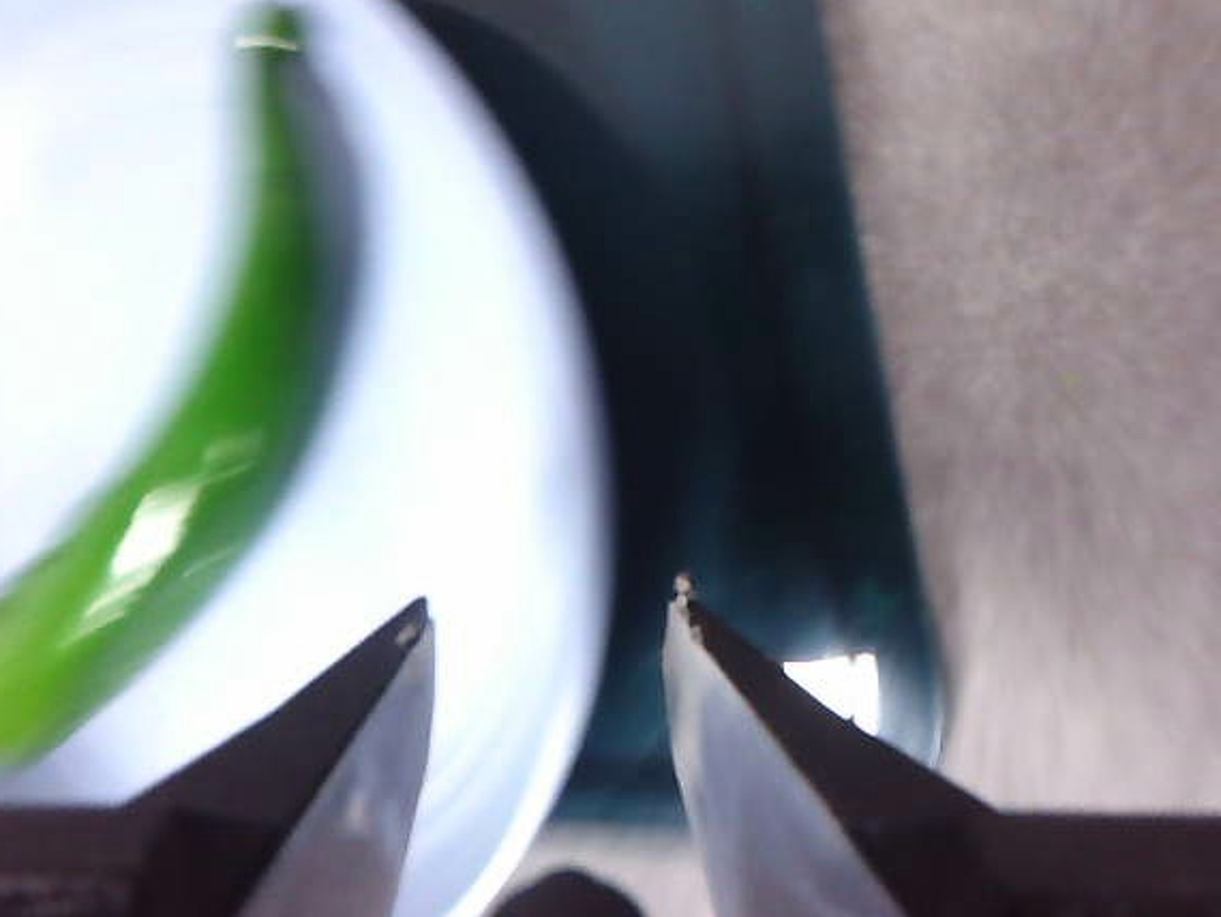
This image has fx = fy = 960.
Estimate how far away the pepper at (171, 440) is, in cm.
19.3
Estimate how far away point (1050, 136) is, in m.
0.125
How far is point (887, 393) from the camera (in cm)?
13.7
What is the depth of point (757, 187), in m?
0.141
